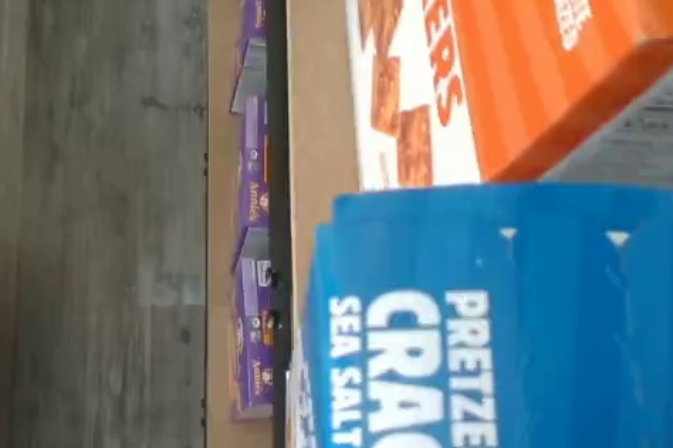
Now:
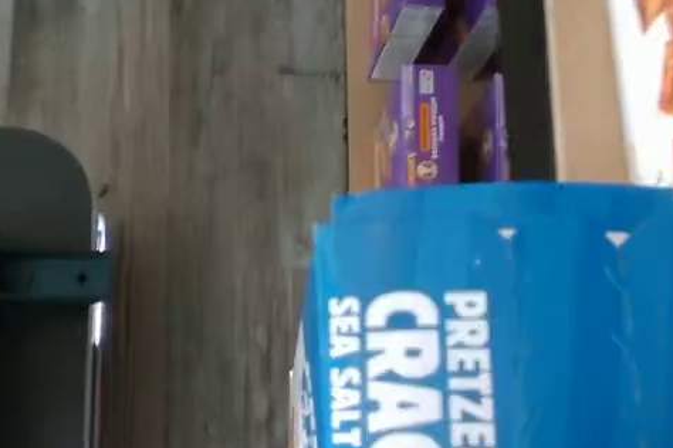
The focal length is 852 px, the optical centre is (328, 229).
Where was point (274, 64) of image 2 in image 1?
[137, 96]
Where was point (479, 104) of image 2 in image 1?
hidden
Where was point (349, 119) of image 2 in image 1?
[210, 153]
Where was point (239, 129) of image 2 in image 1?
[98, 163]
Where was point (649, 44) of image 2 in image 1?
[365, 60]
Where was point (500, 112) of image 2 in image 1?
hidden
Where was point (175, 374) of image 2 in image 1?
[20, 420]
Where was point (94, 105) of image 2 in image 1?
out of view
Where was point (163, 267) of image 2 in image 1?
[11, 306]
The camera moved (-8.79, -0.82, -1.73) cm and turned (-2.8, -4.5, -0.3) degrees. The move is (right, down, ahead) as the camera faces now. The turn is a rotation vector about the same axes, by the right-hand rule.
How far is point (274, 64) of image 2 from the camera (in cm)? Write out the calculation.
In image 1: (137, 96)
Lens distortion: small
Without the rotation = (137, 96) rotated by (2.8, 4.5, 0.3) degrees = (206, 54)
Shift in x = 206 − 274 = -68 px
Pixels from centre = 206 − 328 = -122 px
Depth = (focal length × move right − pixels from centre × move ahead) ÷ shift = (852 × (-8.79) − (-122) × (-1.73)) ÷ (-68) = (-7489.08 − 211.06) ÷ (-68) = -7700.14 ÷ (-68) = 113.2 cm
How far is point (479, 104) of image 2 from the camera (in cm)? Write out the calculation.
In image 1: hidden, so can't triangulate
Estimated depth ≈ 93.4 cm
